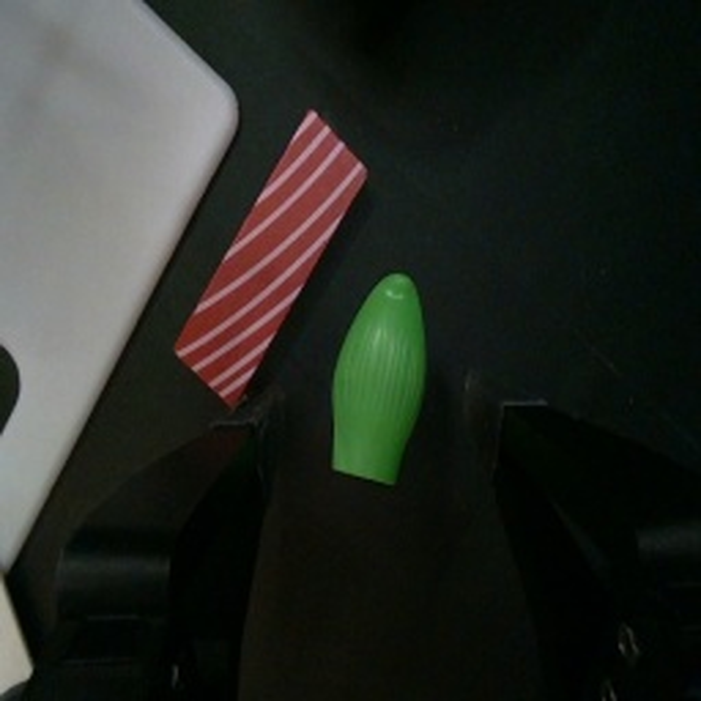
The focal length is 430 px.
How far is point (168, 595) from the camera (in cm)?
7.0
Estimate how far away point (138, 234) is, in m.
0.146
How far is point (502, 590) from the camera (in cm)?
17.2
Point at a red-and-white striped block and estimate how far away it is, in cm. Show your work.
Location: (277, 256)
Opposite edges: (237, 239), (305, 278)
Apparent span = sqrt((305 - 237)^2 + (278 - 239)^2) = 78 px
Physical span ≈ 2.6 cm
Distance from the camera = focal length * physical span / apparent span = 430 * 2.6 / 78 = 14.3 cm
